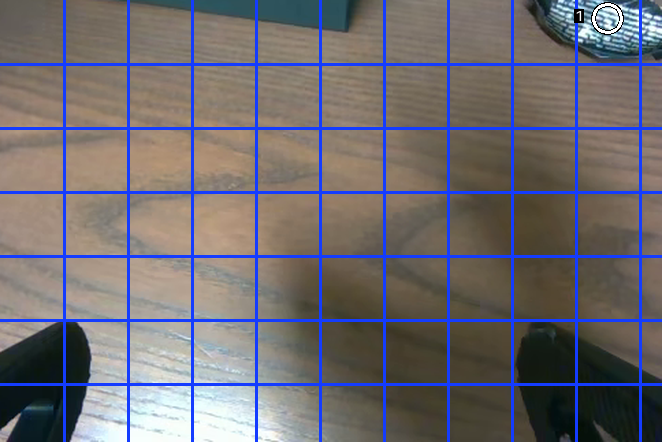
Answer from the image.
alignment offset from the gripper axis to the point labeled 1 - 16 cm right; 6 cm up
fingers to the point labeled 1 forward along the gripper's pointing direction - 17 cm
